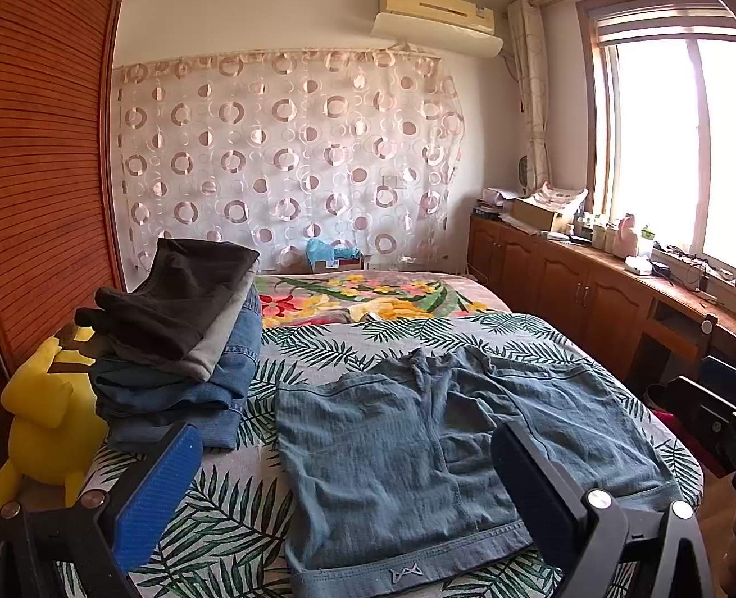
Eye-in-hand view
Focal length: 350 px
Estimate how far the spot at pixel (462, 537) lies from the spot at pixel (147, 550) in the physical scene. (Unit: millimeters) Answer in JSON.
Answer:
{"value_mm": 223}
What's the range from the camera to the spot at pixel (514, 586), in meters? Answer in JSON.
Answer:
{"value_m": 0.164}
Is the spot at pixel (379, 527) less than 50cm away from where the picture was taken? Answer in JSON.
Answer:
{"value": true}
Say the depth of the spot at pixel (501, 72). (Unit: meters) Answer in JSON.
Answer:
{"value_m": 1.972}
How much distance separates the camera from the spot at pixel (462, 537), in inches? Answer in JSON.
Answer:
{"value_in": 8.0}
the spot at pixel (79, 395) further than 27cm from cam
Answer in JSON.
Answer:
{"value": true}
